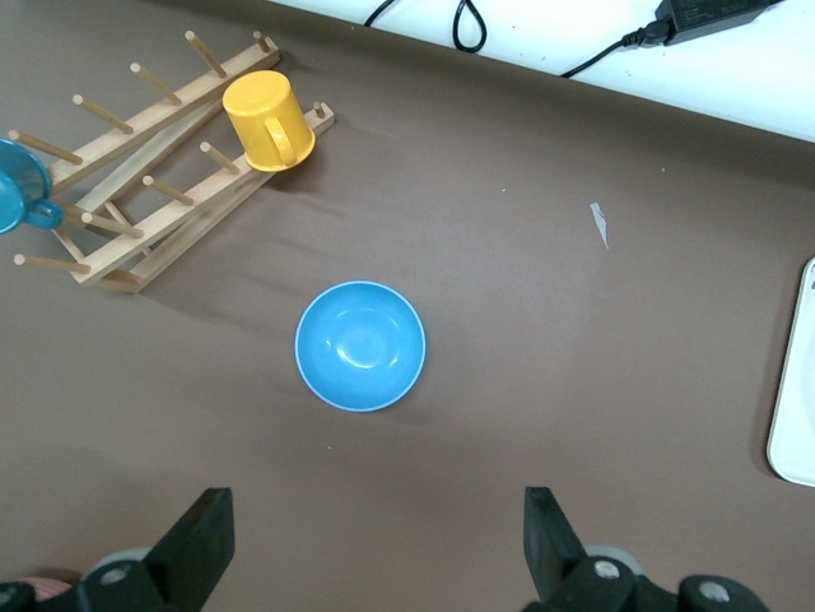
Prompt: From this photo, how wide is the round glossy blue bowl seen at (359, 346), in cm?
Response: 13.7 centimetres.

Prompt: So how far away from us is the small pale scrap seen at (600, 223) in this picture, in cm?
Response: 55.9 centimetres.

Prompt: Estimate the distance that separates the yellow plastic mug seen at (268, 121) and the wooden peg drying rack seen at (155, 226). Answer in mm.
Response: 156 millimetres.

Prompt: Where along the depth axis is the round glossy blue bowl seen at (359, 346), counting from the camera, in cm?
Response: 54.7 centimetres.

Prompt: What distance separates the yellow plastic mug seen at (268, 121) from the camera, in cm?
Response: 45.2 centimetres.

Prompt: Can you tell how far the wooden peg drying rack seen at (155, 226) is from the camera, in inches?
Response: 19.2 inches.

